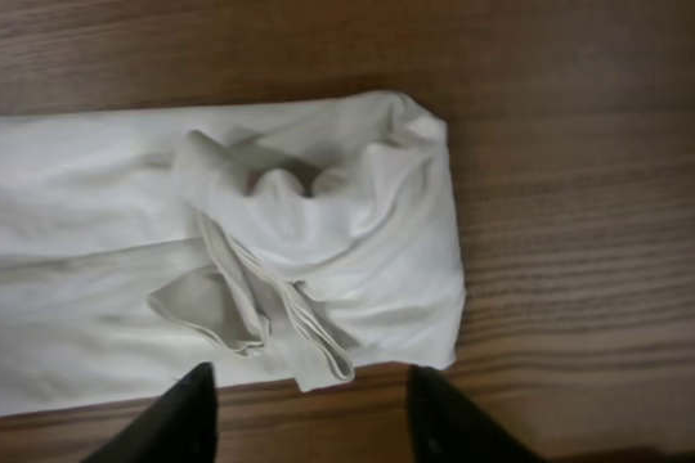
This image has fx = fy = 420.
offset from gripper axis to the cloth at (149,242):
10cm left, 3cm down
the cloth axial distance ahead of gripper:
14cm
